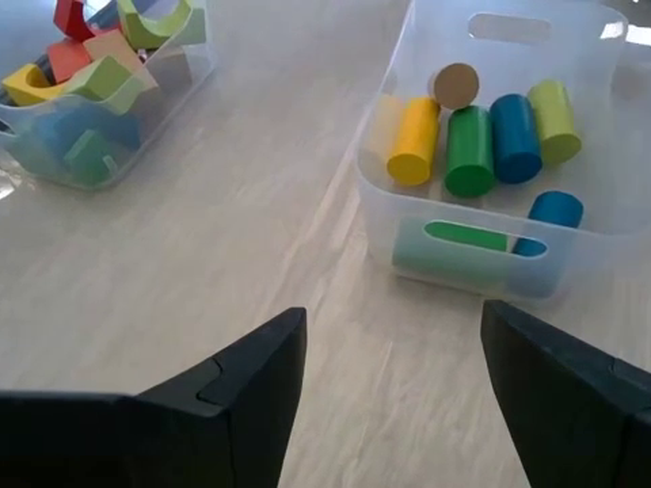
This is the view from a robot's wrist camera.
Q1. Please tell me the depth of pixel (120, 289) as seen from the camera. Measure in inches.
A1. That's 10.8 inches.

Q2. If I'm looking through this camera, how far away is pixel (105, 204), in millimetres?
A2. Roughly 316 millimetres from the viewpoint.

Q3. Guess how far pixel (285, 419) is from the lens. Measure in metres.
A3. Estimated at 0.085 metres.

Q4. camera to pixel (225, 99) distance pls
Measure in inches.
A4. 14.8 inches from the camera.

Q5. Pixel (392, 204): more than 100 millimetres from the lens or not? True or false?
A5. True.

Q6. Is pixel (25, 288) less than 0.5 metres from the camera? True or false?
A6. True.

